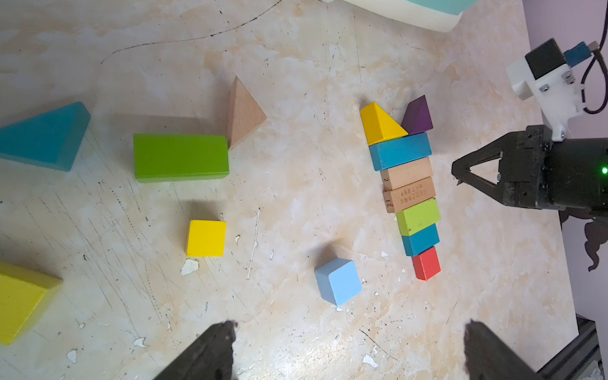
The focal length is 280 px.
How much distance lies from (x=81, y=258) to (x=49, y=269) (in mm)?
16

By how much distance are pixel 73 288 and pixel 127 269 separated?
0.029m

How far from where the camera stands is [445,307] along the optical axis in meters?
0.348

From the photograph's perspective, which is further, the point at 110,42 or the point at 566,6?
the point at 566,6

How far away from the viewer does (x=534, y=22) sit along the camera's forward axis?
0.559 m

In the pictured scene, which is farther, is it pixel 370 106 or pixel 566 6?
pixel 566 6

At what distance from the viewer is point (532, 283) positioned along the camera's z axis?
44.0 cm

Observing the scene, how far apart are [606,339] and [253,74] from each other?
2.724ft

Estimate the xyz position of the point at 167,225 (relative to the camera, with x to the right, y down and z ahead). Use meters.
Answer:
(-0.103, 0.025, 0.236)

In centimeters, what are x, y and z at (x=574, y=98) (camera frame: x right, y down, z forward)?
(24.7, -7.8, 21.9)

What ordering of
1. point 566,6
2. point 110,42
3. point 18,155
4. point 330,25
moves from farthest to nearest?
point 566,6 → point 330,25 → point 110,42 → point 18,155

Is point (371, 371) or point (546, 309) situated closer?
point (371, 371)

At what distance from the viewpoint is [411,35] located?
1.233 feet

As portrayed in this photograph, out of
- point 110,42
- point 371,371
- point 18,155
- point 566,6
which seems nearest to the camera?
point 18,155

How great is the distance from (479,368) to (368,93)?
0.989 ft

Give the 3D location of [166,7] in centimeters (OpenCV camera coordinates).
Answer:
(-11.4, -14.5, 25.1)

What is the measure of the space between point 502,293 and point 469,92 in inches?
12.12

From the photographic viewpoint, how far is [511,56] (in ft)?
1.618

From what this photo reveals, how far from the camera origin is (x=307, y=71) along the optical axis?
300 millimetres

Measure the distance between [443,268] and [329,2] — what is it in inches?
13.41

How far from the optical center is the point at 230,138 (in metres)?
0.236

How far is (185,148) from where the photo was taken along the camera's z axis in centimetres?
21.8

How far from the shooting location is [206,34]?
262mm
